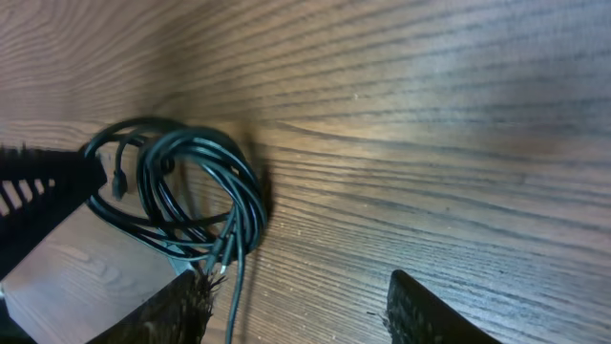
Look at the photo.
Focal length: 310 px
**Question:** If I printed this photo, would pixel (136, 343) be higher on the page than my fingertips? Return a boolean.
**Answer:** False.

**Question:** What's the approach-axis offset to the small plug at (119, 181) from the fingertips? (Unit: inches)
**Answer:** 7.0 in.

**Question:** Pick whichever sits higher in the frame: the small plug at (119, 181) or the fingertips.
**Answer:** The small plug at (119, 181).

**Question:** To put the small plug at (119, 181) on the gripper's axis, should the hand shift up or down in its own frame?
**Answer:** Down.

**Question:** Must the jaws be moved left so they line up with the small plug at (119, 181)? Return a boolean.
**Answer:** True

